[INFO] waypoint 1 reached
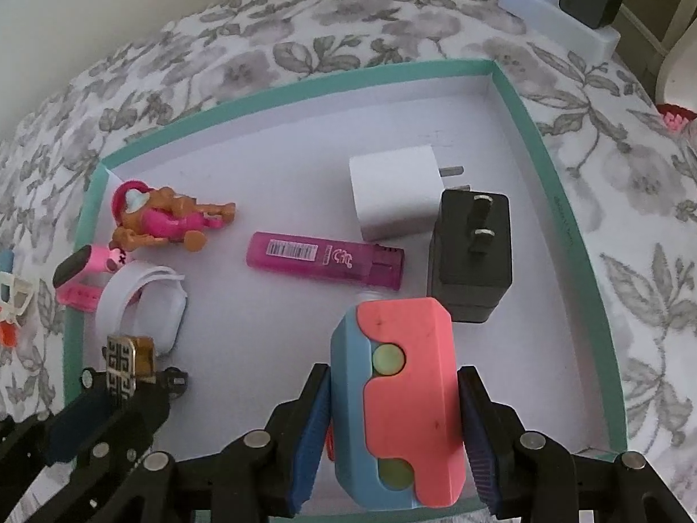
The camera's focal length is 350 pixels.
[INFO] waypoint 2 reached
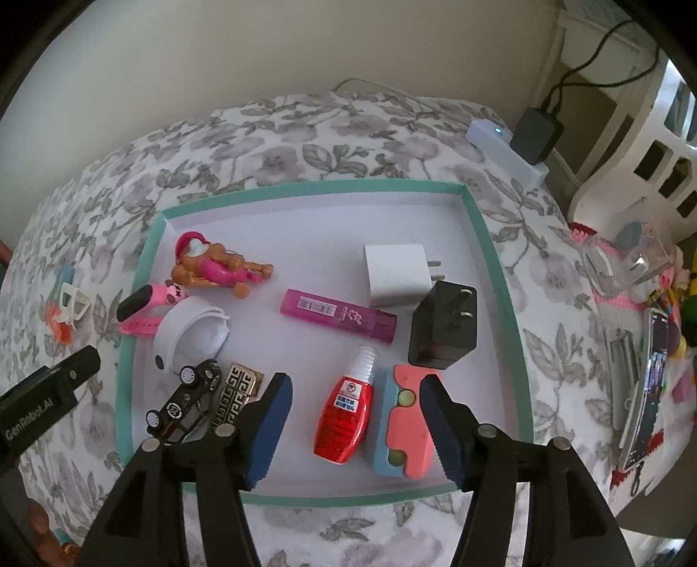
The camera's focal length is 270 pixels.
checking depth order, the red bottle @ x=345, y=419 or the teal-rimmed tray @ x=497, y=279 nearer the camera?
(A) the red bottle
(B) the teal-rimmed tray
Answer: (A) the red bottle
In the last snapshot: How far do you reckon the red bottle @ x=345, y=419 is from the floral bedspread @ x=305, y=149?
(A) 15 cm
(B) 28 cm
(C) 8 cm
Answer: (B) 28 cm
